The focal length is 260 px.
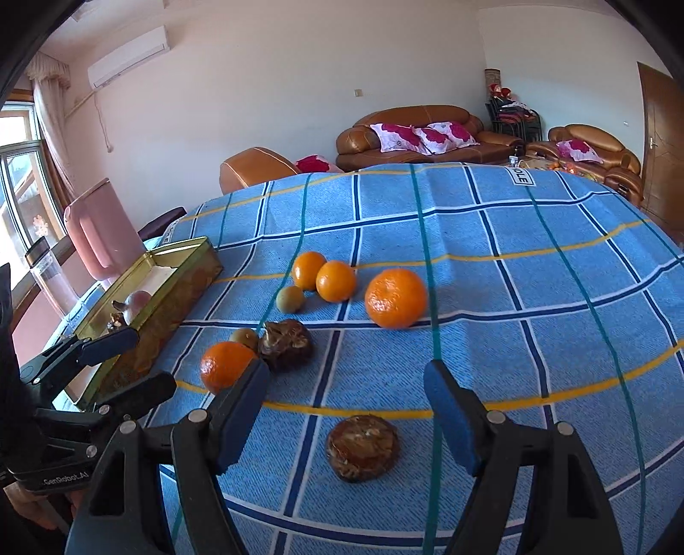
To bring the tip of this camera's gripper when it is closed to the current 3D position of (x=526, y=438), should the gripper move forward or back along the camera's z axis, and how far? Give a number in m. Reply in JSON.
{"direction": "back", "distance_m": 0.069}

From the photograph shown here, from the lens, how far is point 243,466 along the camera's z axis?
13.6 centimetres

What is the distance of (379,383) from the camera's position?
17.1 centimetres

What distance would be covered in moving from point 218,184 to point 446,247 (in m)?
2.491

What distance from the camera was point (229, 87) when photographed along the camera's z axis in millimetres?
1667

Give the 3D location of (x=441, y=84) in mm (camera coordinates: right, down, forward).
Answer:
(1268, -2761, 2448)

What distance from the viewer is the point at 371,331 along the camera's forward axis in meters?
0.208

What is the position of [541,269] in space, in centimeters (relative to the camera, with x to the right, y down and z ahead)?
(19.4, -2.4, 20.6)

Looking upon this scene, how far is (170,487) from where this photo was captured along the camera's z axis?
0.393 ft

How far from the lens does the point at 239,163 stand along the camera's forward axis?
1234 mm

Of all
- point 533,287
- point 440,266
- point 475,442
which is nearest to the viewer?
point 475,442

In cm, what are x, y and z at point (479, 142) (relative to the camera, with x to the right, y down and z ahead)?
(158.3, -178.2, 240.3)

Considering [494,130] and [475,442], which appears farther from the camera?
[494,130]

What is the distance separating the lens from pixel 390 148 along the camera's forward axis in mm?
2055

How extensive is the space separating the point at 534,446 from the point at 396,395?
0.359 ft

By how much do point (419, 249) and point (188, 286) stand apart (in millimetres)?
281

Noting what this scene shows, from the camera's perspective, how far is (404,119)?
90.71 inches

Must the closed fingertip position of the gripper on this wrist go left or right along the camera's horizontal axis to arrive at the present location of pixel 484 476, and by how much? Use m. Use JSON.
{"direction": "right", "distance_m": 0.035}

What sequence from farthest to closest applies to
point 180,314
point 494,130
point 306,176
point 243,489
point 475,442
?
point 494,130, point 306,176, point 180,314, point 243,489, point 475,442

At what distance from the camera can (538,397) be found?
0.127m

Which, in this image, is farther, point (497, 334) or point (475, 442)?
point (497, 334)

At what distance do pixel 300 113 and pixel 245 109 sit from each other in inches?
21.55

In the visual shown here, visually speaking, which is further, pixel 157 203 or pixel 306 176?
pixel 157 203

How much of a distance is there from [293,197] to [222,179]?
1.635 m

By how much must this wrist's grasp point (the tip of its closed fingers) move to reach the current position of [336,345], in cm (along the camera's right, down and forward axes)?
(-0.8, 0.4, 7.5)

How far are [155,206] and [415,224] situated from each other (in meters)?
2.600

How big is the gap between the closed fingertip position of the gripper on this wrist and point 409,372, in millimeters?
64
